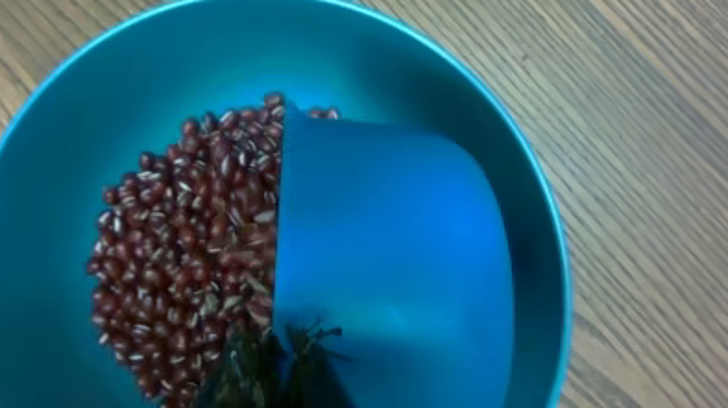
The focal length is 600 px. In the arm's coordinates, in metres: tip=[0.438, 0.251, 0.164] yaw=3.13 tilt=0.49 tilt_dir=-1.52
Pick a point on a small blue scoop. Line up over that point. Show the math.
Small blue scoop: pixel (394, 263)
Going straight down, the gripper lands at: (303, 250)
Gap right in the picture ≈ 0.018 m
Gap up in the picture ≈ 0.015 m (as if seen from straight overhead; perspective puts the point's pixel below the landing spot)
Picture right, in the arm's axes = (cos(yaw), sin(yaw)) = (cos(3.13), sin(3.13)) = (-1.000, 0.012)
Picture up, in the arm's axes = (-sin(yaw), cos(yaw)) = (-0.012, -1.000)
Move = gap right × picture right + gap up × picture up = 0.018 × (-1.000, 0.012) + 0.015 × (-0.012, -1.000) = (-0.018, -0.015) m
Target = tip + move = (0.438, 0.251) + (-0.018, -0.015) = (0.420, 0.236) m
Length of the move = √((-0.018)² + (-0.015)²) = 0.023 m
Already lined up (within 0.02 m)? 0.023 ≥ 0.02, so no
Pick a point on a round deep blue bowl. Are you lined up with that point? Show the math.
Round deep blue bowl: pixel (217, 48)
Going straight down, the gripper lands at: (303, 250)
Gap right in the picture ≈ -0.028 m
Gap up in the picture ≈ 0.074 m
Picture right, in the arm's axes = (cos(yaw), sin(yaw)) = (cos(3.13), sin(3.13)) = (-1.000, 0.012)
Picture up, in the arm's axes = (-sin(yaw), cos(yaw)) = (-0.012, -1.000)
Move = gap right × picture right + gap up × picture up = -0.028 × (-1.000, 0.012) + 0.074 × (-0.012, -1.000) = (0.027, -0.074) m
Target = tip + move = (0.438, 0.251) + (0.027, -0.074) = (0.465, 0.177) m
Length of the move = √(0.027² + (-0.074)²) = 0.079 m
Lined up (within 0.02 m)? 0.079 ≥ 0.02, so no
